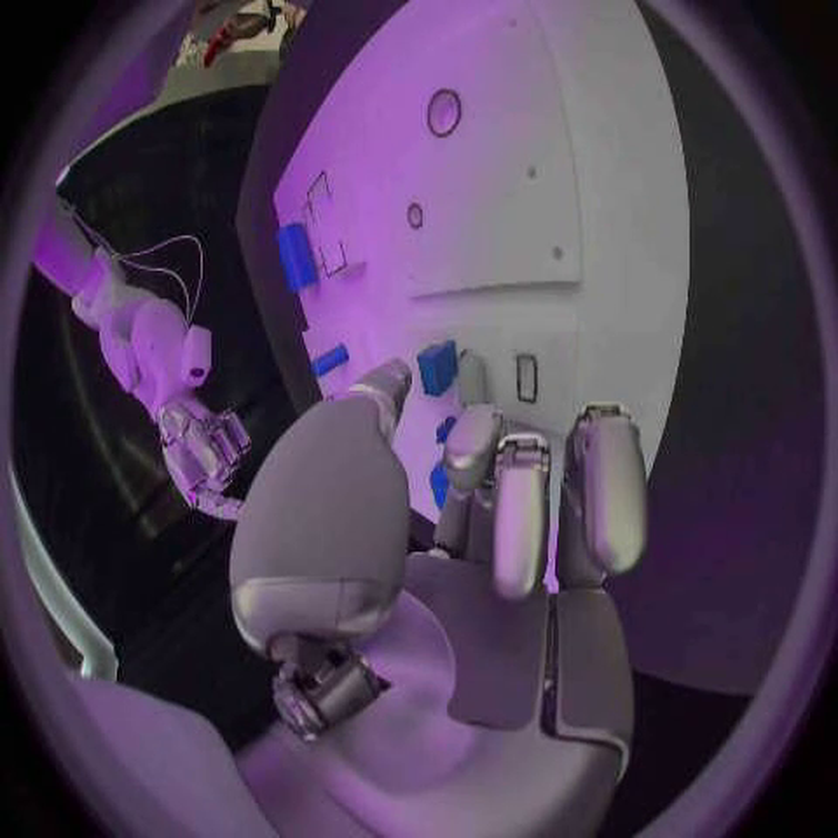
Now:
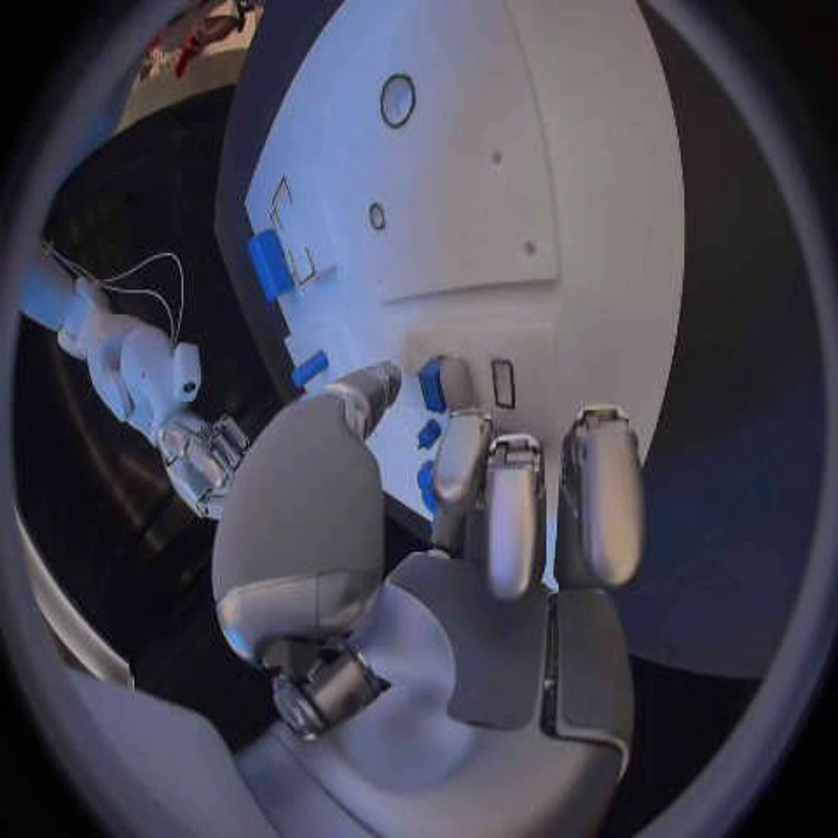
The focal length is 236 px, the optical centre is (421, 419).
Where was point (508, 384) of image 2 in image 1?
[532, 380]
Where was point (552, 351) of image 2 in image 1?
[573, 349]
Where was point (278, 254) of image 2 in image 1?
[306, 246]
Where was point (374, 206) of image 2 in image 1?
[413, 206]
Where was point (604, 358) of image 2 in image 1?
[619, 357]
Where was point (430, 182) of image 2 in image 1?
[469, 188]
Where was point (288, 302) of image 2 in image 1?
[311, 296]
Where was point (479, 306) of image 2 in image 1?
[507, 305]
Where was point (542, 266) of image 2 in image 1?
[568, 269]
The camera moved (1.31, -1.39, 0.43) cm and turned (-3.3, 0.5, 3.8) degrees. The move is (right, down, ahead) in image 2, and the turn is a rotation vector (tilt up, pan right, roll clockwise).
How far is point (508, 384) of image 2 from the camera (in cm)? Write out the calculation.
Match in image 1: (532, 380)
Lens distortion: small
Corrected for the turn = (532, 380) rotated by (3.3, -0.5, -3.8) degrees = (528, 359)
Parallax in y = 359 - 384 = -25 px
Pixels from centre = 359 - 419 = -60 px
Depth = (focal length * move down - pixels from centre * move ahead) / parallax = (236 * (-1.39) - (-60) * 0.43) / (-25) = (-328.04 - (-25.8)) / (-25) = -302.24 / (-25) = 12.1 cm
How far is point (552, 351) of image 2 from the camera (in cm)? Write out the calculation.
Match in image 1: (573, 349)
Lens distortion: too large to triangulate
Depth by eye ≈ 9.4 cm
